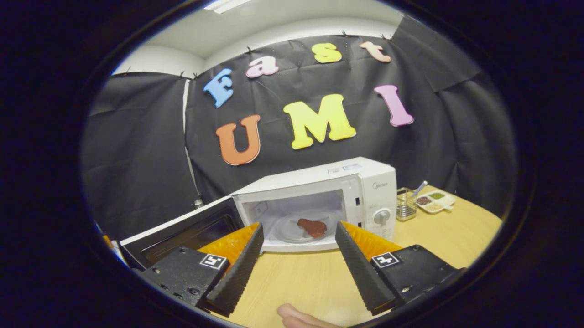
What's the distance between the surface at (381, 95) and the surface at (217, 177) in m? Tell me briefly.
Roughly 1.14 meters.
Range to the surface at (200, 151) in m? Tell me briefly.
Close to 0.82 meters.
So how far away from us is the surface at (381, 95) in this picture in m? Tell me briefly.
0.65 meters or so.
